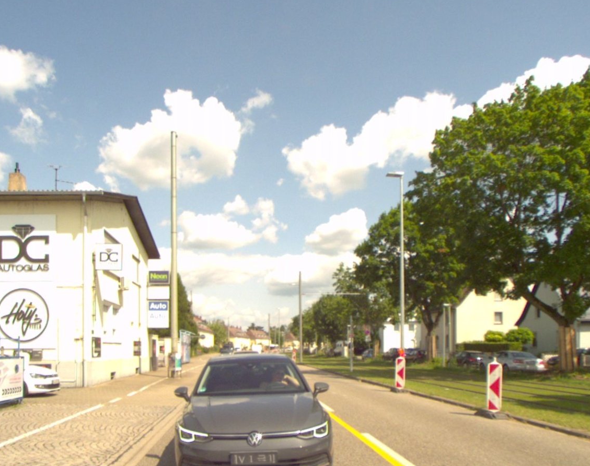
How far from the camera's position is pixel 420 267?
4011 cm

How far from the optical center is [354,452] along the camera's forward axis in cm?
683

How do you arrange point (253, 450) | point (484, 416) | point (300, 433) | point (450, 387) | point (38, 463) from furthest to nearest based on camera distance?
point (450, 387)
point (484, 416)
point (38, 463)
point (300, 433)
point (253, 450)

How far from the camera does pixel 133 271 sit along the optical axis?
23992mm

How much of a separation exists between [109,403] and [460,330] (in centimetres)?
5541

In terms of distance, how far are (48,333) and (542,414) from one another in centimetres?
1599

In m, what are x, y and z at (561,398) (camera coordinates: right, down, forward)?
(8.42, 5.32, 15.36)

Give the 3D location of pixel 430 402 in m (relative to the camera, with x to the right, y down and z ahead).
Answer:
(4.05, 5.10, 14.09)

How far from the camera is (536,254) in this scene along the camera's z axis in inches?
1052

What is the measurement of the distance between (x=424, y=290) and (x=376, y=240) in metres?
5.78

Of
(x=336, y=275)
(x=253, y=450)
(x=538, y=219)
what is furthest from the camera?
(x=336, y=275)

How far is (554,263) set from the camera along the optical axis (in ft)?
80.8

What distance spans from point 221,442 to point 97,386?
1469cm

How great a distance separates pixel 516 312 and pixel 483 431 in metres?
58.8

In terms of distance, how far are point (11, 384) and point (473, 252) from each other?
2213cm

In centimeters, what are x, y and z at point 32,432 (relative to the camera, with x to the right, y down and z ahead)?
(-502, 370, 797)

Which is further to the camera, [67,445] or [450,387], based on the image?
[450,387]

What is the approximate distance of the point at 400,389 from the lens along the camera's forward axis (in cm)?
1621

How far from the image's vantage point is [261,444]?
4.39 m

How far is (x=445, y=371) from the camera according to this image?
31286 mm

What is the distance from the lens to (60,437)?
7.53m

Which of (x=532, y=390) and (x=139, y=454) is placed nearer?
(x=139, y=454)
